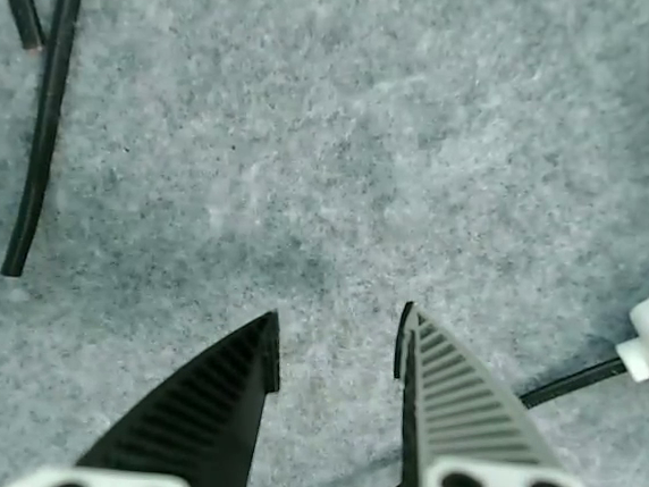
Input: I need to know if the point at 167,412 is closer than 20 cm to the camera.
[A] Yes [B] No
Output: A
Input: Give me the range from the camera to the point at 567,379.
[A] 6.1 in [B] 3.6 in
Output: A
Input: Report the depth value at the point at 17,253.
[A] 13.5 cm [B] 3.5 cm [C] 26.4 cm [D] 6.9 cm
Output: A
